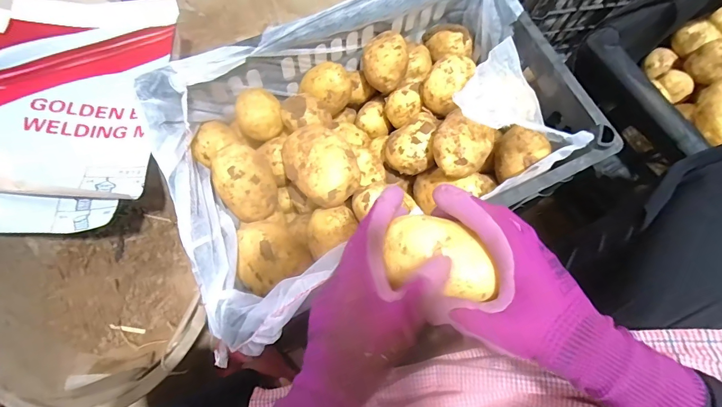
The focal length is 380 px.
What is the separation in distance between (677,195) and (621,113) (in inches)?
7.13

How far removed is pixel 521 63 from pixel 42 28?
2.597 feet

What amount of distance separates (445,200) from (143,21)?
0.679 metres

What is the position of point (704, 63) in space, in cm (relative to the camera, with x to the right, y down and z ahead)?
(53.9, -21.9, 59.3)

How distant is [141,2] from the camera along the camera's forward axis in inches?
26.80

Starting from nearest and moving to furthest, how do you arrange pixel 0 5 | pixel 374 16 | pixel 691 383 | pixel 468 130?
pixel 691 383 → pixel 468 130 → pixel 374 16 → pixel 0 5

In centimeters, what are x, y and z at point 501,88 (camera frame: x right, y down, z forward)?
(18.3, -15.0, 49.4)

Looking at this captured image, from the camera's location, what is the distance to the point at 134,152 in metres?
0.583

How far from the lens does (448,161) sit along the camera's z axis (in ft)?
1.494

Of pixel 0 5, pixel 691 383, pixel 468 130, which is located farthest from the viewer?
pixel 0 5

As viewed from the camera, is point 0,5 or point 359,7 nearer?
point 359,7

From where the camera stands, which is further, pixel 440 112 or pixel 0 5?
pixel 0 5

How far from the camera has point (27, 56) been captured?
0.634 metres

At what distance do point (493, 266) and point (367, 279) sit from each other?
88 mm

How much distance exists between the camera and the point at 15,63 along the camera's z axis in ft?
2.039

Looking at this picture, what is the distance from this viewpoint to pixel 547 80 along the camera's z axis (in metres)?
0.498

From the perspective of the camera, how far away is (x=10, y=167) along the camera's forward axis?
53.1 cm

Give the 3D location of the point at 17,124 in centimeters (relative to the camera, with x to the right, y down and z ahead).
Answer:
(-50.6, -11.7, 55.8)

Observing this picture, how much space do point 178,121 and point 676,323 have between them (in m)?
0.577

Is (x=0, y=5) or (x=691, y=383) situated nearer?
(x=691, y=383)

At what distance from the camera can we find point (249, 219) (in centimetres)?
48.8

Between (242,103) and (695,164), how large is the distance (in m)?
0.507

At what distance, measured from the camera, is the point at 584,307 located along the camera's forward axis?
24.9 cm
